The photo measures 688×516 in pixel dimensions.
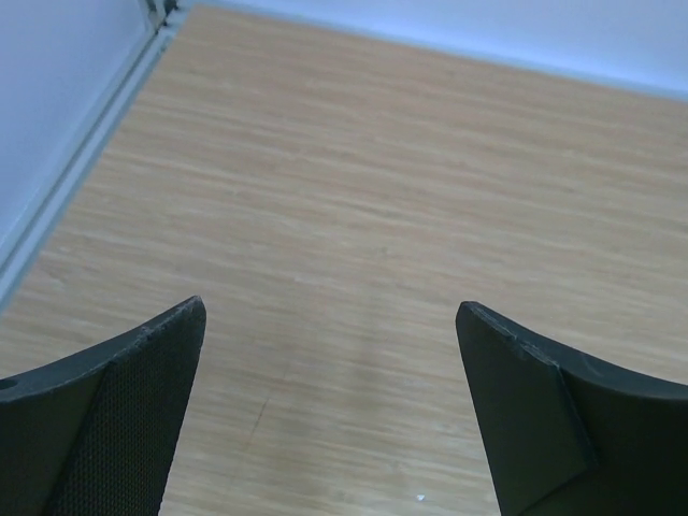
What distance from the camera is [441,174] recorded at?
13.86 inches

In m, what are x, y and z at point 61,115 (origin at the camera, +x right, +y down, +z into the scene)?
(-0.238, -0.122, 0.351)

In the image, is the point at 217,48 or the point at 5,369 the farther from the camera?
the point at 217,48

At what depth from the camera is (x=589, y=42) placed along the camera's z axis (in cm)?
41.0

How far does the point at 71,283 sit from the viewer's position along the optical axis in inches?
11.10

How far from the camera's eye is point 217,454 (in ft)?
0.790

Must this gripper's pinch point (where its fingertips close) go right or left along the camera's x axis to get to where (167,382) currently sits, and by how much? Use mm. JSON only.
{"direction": "left", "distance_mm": 46}

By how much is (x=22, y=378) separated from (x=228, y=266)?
21.8cm

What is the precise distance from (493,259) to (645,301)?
4.58 inches

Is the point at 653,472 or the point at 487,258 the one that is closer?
the point at 653,472

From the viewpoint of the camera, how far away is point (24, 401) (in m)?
0.064

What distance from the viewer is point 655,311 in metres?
0.308

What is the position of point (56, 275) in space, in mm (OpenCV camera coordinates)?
(-196, 10, 283)

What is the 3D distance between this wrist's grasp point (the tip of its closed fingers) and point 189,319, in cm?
4.9

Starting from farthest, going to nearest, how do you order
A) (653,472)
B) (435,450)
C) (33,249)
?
(33,249)
(435,450)
(653,472)

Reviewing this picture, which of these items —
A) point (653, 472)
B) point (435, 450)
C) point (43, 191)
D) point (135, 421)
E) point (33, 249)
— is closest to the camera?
point (653, 472)

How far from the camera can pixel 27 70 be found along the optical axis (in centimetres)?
31.3

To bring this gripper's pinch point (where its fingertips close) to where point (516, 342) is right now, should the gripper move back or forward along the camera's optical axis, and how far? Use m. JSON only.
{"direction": "back", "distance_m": 0.044}

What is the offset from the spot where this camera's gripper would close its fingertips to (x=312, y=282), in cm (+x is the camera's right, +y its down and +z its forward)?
(-2.0, -0.3, 14.7)

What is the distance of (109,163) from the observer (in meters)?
0.331

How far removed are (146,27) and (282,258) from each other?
30.7 centimetres

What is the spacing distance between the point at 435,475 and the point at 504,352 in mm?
167

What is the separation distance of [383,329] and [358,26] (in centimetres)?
32.8

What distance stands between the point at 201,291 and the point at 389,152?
191 millimetres

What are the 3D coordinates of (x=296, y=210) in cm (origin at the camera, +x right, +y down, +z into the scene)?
(-3.7, -3.8, 32.4)

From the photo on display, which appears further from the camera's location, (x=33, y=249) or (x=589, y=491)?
(x=33, y=249)

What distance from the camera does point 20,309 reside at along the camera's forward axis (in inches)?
10.66
